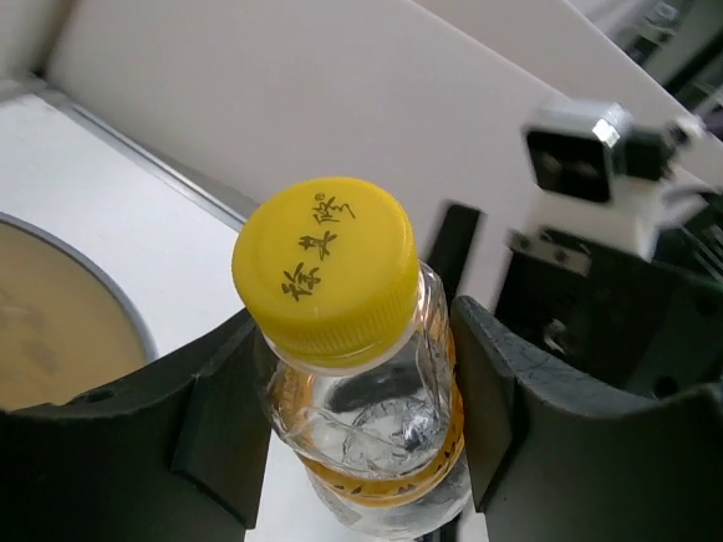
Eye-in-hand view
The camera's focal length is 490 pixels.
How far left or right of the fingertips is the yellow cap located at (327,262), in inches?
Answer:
Close to 0.2 in left.
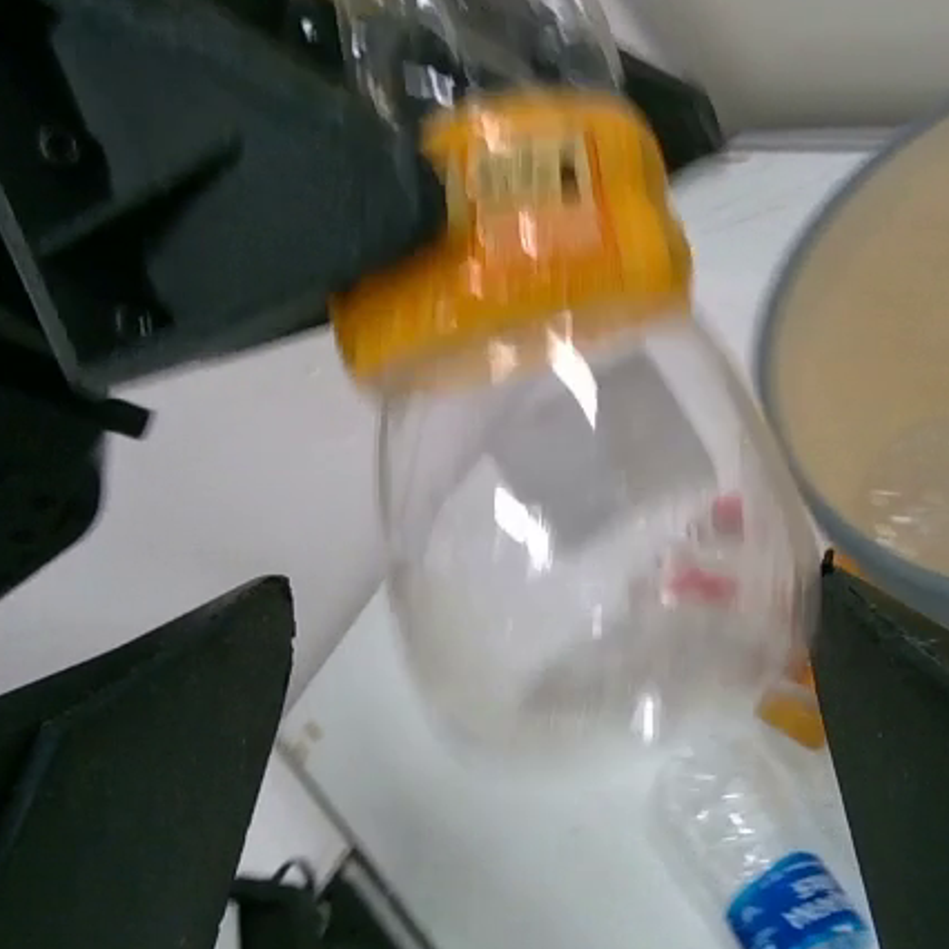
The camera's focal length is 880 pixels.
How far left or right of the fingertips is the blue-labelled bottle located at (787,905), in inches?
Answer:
Close to 4.0 in right.
